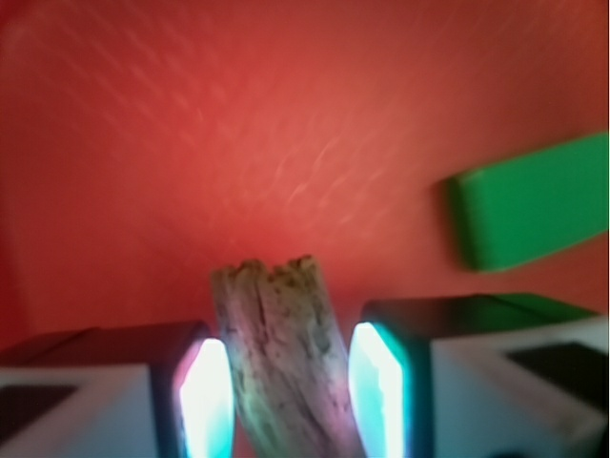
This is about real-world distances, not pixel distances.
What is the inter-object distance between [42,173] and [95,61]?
0.037 metres

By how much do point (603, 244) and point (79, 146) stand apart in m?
0.174

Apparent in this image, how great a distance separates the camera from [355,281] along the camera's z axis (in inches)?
3.76

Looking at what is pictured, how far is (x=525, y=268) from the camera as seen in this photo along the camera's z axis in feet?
0.316

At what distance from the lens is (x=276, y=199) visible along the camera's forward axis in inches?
3.67

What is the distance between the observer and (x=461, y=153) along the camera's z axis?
0.307 ft

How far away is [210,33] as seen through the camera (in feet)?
0.291

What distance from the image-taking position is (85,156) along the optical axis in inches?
3.58

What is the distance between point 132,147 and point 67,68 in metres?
0.033

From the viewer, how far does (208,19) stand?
0.290 ft

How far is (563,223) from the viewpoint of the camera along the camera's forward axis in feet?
0.265

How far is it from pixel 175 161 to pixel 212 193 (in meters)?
0.014

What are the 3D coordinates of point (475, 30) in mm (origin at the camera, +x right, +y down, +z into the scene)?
(58, -63, 91)

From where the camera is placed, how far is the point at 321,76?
91 mm

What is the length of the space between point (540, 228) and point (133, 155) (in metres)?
0.117

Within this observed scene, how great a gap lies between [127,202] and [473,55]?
0.114 m

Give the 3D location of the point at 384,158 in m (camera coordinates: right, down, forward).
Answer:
(0.028, -0.022, 0.093)

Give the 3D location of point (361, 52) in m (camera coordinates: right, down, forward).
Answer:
(0.021, -0.053, 0.091)
